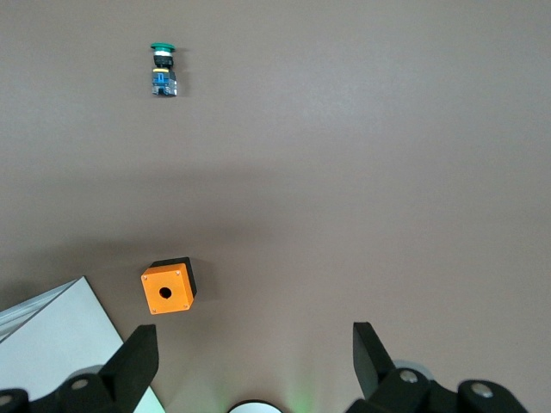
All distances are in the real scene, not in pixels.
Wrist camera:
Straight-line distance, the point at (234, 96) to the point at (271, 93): 6.5 centimetres.
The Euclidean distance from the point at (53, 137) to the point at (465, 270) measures 81.4 centimetres.
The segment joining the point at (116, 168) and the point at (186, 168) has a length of 12.8 centimetres.
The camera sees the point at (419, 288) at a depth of 66.3 centimetres.
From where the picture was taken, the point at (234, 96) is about 57.8 centimetres away.
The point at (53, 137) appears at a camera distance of 59.2 centimetres.
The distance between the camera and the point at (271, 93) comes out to 57.6 centimetres.
